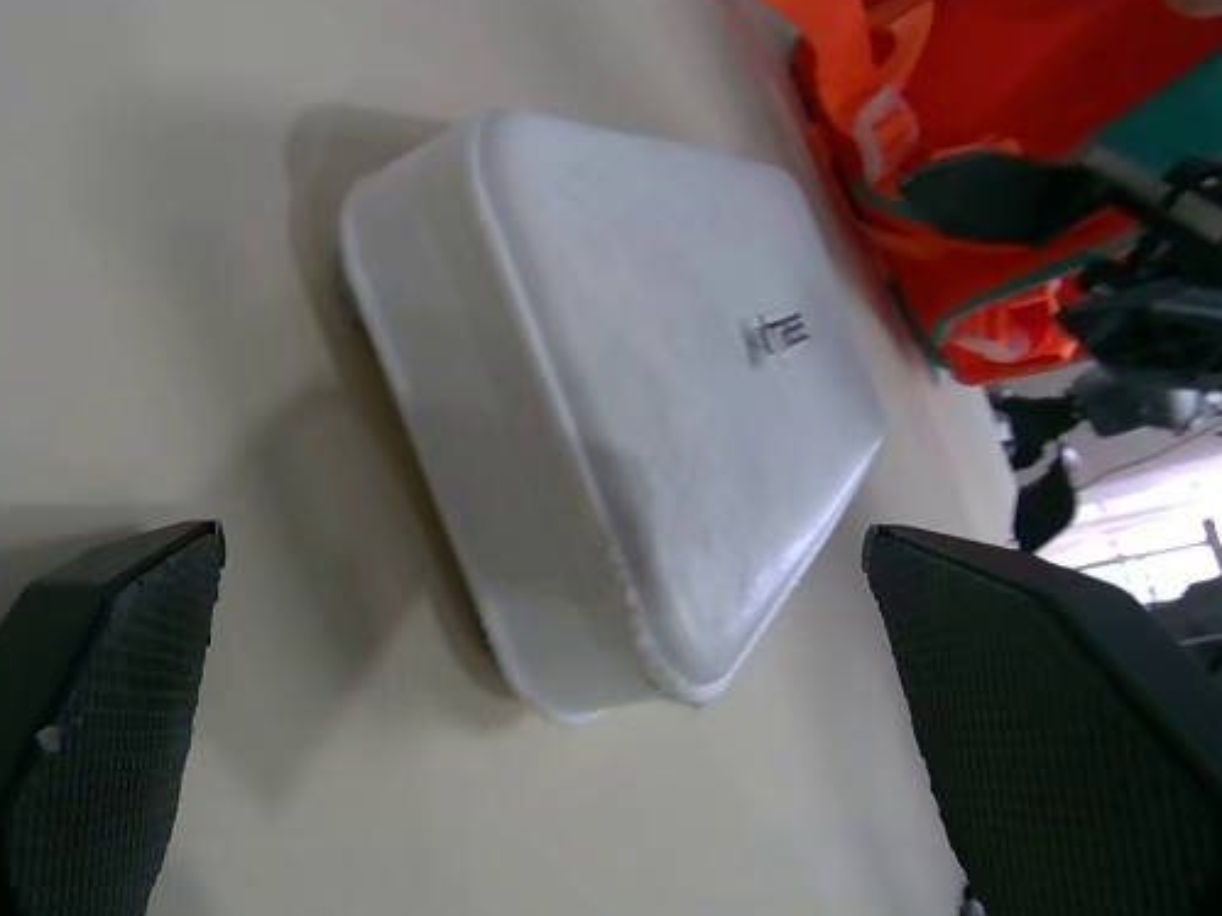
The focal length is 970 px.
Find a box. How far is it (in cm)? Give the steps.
Pixel: (628, 371)
Endpoints: (530, 113), (745, 657)
Size in pixels = √((745 − 530)² + (657 − 113)²) = 585 px
Actual size ≈ 7.5 cm
Depth = focal length × actual size / size in pixels = 970 × 7.5 / 585 = 12.4 cm
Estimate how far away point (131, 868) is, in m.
0.075
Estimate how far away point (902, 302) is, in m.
0.446
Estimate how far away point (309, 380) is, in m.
0.124
